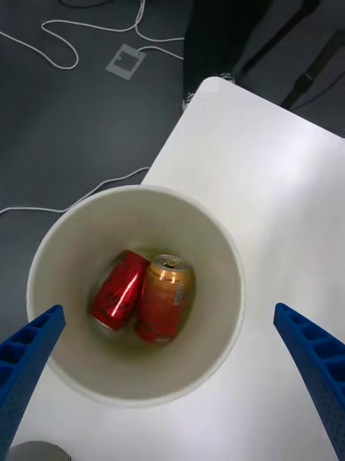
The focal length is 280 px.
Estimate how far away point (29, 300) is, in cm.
24.3
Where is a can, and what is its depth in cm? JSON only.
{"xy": [163, 297], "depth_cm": 38.9}
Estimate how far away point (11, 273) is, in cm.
119.9
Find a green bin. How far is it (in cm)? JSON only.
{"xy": [136, 294], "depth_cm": 42.2}
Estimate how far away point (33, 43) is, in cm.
161.8
